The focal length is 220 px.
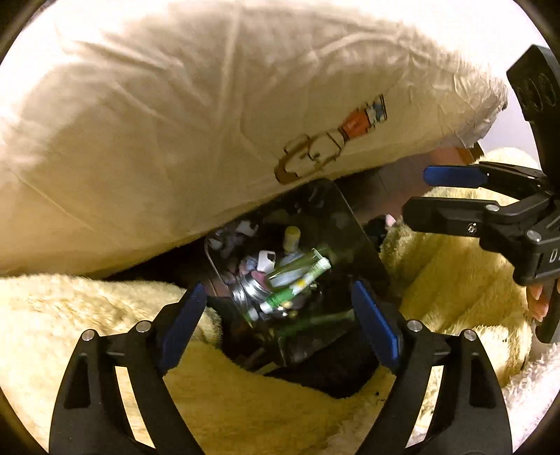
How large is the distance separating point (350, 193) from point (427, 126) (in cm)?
34.9

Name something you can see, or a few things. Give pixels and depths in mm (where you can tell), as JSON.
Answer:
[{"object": "pink label", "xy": [259, 278]}, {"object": "fluffy yellow blanket", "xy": [88, 315]}, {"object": "black trash bin", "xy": [354, 224], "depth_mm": 296}]

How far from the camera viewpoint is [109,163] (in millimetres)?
85

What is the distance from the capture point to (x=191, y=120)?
0.096 meters

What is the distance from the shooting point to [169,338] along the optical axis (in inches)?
2.57

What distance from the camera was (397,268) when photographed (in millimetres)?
320

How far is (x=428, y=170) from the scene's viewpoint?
0.149 meters

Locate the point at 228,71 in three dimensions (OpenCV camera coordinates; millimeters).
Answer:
(-25, -73, 81)

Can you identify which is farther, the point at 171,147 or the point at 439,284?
the point at 439,284

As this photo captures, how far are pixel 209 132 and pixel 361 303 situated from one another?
121 mm

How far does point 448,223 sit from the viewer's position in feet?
0.261

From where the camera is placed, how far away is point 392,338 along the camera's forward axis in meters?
0.063

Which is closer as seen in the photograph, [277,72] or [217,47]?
[217,47]

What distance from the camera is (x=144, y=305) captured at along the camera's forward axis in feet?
0.550

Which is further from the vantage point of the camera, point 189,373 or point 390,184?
point 390,184

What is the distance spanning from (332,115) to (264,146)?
5.7cm

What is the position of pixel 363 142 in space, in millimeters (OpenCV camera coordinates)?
(89, -89, 207)

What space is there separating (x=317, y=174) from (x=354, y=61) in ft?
0.489
